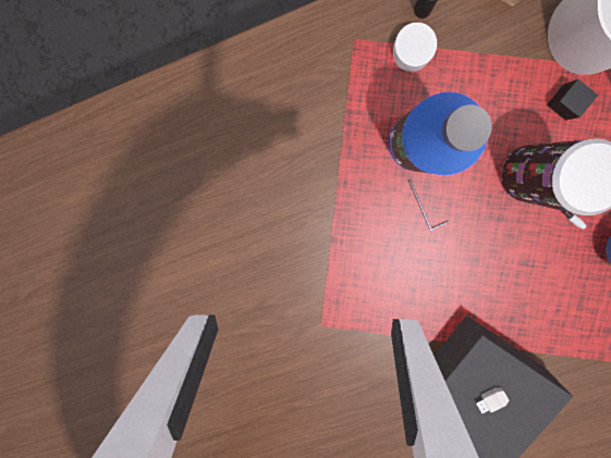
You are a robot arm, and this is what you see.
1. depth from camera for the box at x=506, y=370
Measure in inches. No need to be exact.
16
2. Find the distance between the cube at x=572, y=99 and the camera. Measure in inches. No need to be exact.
15
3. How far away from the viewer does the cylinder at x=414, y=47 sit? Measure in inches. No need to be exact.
16
